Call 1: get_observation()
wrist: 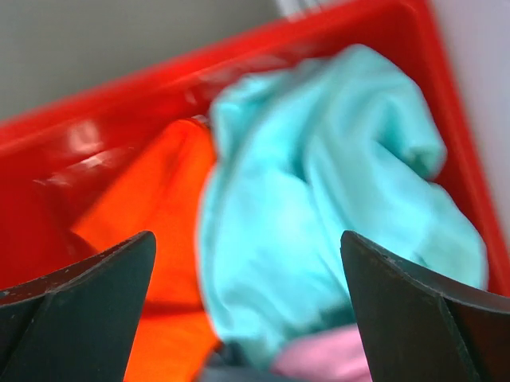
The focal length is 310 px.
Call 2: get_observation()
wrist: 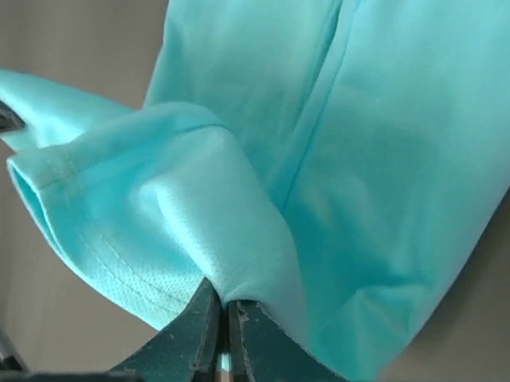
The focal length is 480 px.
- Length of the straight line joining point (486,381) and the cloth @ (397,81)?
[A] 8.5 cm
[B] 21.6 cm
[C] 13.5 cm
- [C]
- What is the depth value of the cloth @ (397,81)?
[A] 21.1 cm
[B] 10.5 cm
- [A]
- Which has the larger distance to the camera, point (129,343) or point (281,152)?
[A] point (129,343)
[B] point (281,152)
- [A]
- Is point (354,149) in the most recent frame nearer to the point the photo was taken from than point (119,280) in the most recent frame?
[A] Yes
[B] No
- [B]
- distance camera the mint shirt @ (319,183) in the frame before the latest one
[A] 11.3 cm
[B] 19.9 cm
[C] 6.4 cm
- [B]
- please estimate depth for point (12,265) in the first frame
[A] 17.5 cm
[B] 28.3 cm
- [A]
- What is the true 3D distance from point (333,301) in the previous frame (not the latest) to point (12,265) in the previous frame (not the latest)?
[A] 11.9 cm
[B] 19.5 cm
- [B]
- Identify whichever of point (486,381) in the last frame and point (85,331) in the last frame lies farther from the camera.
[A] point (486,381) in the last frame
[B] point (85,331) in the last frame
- [B]
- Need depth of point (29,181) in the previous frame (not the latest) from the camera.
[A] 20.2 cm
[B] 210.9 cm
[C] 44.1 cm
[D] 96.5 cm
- [A]
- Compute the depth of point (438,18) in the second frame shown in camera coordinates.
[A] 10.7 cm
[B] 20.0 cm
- [B]
